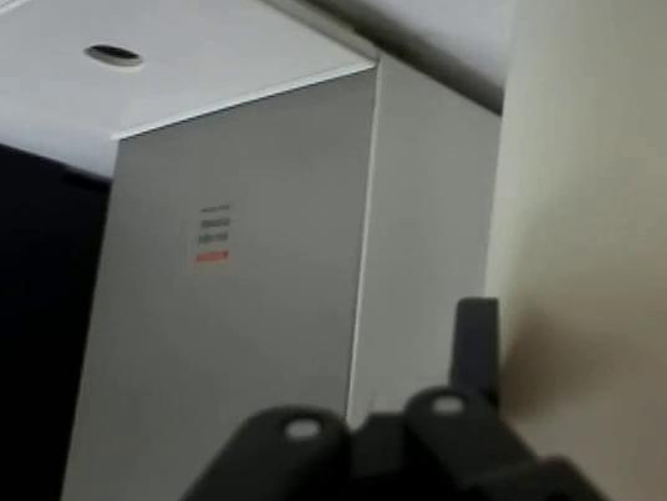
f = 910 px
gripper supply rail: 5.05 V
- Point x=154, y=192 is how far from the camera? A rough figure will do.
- 18 inches
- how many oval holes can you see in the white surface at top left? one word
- One
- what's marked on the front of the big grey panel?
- small dark and red lines
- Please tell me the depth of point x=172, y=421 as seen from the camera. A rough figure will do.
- 16 inches
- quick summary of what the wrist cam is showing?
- A tilted view of a grey boxy cabinet-like object with a white surface above it, a beige surface on the right, and black gripper parts at the bottom.
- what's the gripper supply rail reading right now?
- The gripper supply rail is reading 5.05 V.
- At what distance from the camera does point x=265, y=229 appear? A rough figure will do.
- 15 inches
